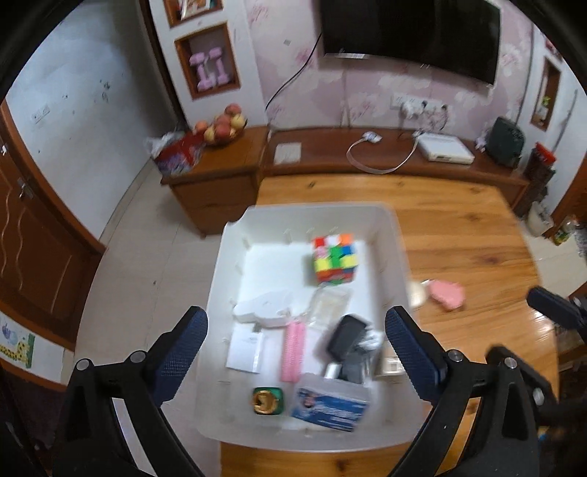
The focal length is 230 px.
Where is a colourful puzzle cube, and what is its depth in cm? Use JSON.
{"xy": [335, 258], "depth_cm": 30.2}
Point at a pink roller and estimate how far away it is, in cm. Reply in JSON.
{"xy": [293, 350], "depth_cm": 27.2}
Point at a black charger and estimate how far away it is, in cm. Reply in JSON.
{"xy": [347, 336], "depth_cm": 24.6}
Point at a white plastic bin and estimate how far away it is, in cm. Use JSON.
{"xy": [397, 257], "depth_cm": 27.0}
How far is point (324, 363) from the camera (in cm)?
27.3
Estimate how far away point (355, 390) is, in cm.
21.1
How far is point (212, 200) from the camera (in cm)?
101.6
